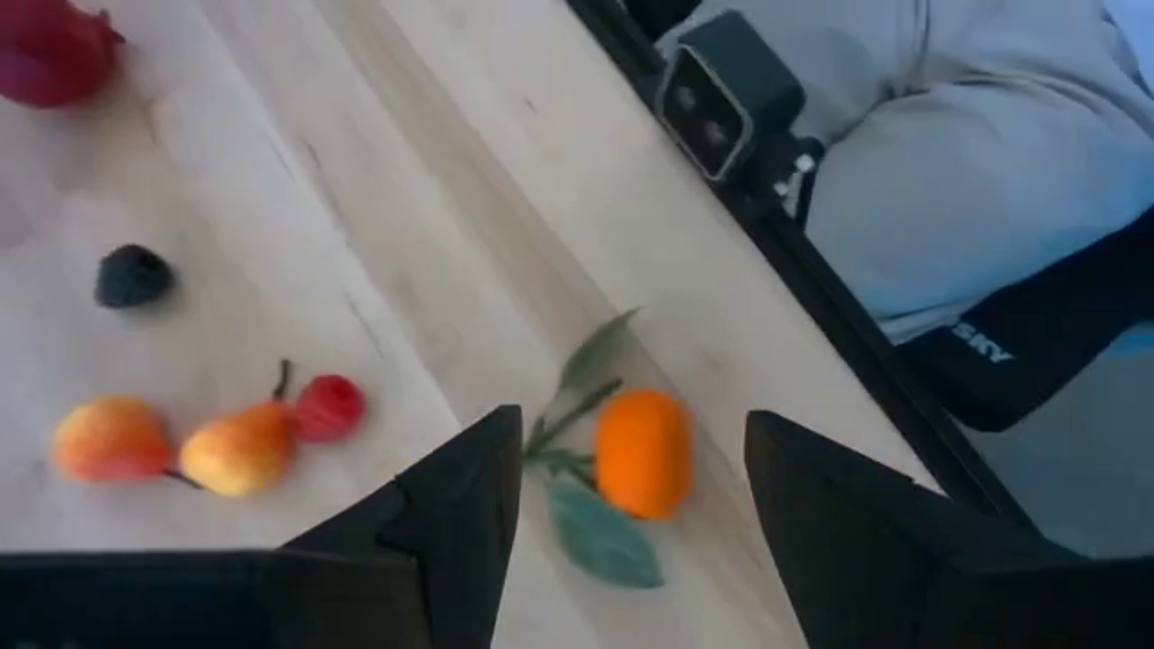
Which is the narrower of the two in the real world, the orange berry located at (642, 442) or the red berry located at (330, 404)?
red berry
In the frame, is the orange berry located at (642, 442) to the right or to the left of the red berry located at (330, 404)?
right
